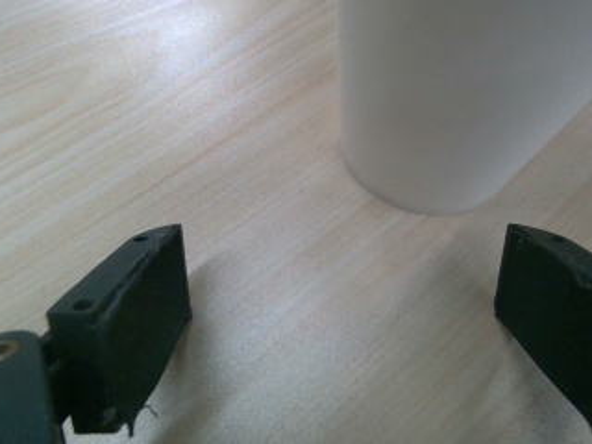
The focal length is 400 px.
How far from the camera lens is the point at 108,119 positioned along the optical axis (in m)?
0.149

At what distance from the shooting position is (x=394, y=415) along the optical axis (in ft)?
0.336

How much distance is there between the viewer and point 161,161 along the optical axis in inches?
5.50

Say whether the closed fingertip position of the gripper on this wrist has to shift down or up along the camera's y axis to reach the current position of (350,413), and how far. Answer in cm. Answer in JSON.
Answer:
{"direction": "down", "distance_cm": 4.2}

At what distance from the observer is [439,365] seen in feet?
0.353

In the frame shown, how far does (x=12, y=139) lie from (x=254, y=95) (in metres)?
0.090

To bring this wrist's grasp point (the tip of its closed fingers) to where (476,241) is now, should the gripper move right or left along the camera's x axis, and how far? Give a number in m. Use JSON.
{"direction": "right", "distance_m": 0.044}

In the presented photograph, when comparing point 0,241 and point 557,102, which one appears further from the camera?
point 0,241

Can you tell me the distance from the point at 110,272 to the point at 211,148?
0.260 feet

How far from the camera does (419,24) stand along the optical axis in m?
0.073

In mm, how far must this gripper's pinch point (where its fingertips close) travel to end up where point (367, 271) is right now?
14

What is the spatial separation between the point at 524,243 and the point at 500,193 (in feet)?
0.161

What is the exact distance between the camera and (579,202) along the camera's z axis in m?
0.126

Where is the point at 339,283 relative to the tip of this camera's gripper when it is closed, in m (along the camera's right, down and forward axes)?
(0.001, 0.011, 0.005)

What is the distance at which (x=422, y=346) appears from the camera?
11.0 cm

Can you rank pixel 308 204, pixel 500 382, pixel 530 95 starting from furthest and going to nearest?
pixel 308 204, pixel 500 382, pixel 530 95

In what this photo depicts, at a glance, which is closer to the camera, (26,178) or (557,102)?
(557,102)

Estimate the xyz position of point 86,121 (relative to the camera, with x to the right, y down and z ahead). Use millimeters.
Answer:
(-78, -37, 150)

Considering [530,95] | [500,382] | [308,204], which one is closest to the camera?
[530,95]

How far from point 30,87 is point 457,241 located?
6.72 inches

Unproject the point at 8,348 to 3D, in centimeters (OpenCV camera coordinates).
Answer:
(-4.2, 1.8, 5.8)

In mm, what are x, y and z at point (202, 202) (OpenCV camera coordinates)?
(-31, -6, 132)

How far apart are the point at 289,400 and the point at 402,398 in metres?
0.029

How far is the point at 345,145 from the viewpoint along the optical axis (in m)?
0.131

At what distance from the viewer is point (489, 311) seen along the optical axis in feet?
0.372

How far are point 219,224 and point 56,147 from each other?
0.226ft
